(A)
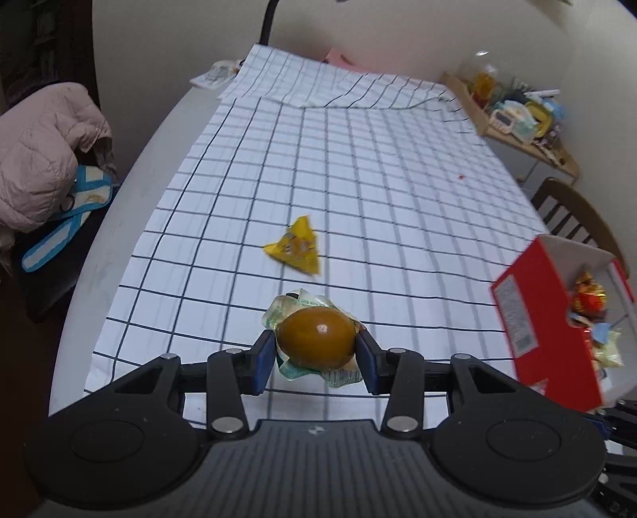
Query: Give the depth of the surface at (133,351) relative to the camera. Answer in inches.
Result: 8.8
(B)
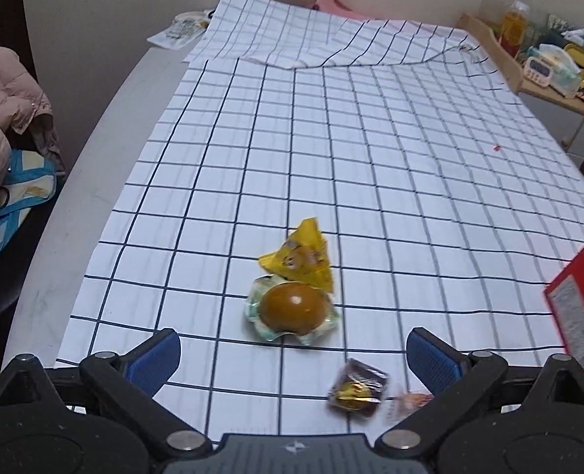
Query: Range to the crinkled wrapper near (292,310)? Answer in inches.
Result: 9.9
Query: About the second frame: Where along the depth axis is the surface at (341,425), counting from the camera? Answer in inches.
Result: 8.8
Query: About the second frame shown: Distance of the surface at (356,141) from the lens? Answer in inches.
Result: 17.5
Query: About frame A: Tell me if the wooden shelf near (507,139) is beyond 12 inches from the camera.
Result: yes
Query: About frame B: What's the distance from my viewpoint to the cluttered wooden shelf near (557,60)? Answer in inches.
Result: 28.0
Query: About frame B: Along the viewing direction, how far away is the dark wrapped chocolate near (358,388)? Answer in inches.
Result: 8.6
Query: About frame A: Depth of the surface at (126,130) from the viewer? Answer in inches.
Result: 35.7
